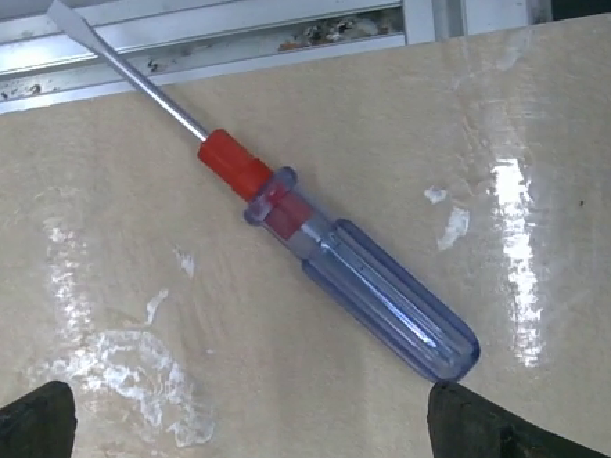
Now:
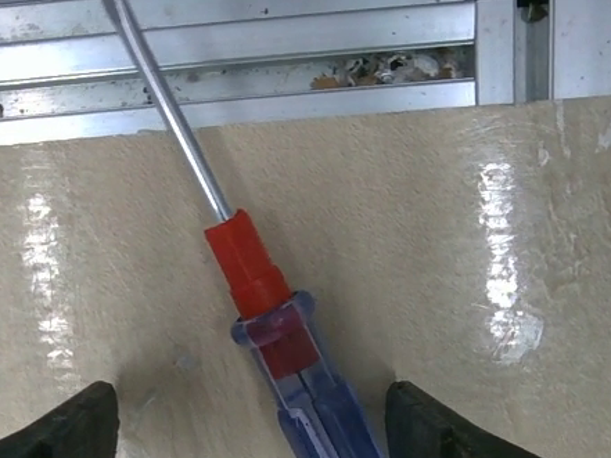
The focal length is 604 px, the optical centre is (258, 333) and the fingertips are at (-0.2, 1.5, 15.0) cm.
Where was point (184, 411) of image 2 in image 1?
[189, 305]
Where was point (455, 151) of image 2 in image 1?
[386, 83]
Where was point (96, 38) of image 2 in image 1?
[106, 26]
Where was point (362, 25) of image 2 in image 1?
out of view
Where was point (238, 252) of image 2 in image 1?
[223, 160]
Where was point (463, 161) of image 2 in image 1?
[393, 90]
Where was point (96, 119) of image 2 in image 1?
[112, 86]
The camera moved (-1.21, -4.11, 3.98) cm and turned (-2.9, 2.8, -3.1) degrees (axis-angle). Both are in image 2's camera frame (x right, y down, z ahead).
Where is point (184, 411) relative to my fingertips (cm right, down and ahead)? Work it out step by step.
In image 1: (189, 305)
Lens distortion: small
Without the rotation = (189, 305) rotated by (2.9, -2.8, 3.1) degrees = (161, 269)
Disparity in y = 269 - 411 = -142 px
Pixels from centre = 269 - 333 = -64 px
Depth = (focal length * move down - pixels from centre * move ahead) / disparity = (604 * (-4.11) - (-64) * 3.98) / (-142) = (-2482.44 - (-254.72)) / (-142) = -2227.72 / (-142) = 15.7 cm
Right of the camera = (x - centre x) * depth / focal length = (184 - 258) * 15.7 / 604 = -1.9 cm
Down from the camera = (y - centre y) * depth / focal length = (411 - 333) * 15.7 / 604 = 2.0 cm
Offset = (right, down, depth) - fingertips = (-1.9, 2.0, 15.7) - (-0.2, 1.5, 15.0) = (-1.7, 0.5, 0.7) cm
Between the fingers? yes
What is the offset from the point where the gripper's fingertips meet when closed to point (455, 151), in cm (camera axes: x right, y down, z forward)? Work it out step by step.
In image 1: (386, 83)
Lens distortion: small
Without the rotation = (386, 83) rotated by (2.9, -2.8, 3.1) degrees = (372, 56)
Disparity in y = 56 - 151 = -95 px
Pixels from centre = 56 - 333 = -277 px
Depth = (focal length * move down - pixels from centre * move ahead) / disparity = (604 * (-4.11) - (-277) * 3.98) / (-95) = (-2482.44 - (-1102.46)) / (-95) = -1379.98 / (-95) = 14.5 cm
Right of the camera = (x - centre x) * depth / focal length = (455 - 258) * 14.5 / 604 = 4.7 cm
Down from the camera = (y - centre y) * depth / focal length = (151 - 333) * 14.5 / 604 = -4.4 cm
Offset = (right, down, depth) - fingertips = (4.7, -4.4, 14.5) - (-0.2, 1.5, 15.0) = (4.9, -5.9, -0.5) cm
Between the fingers? no
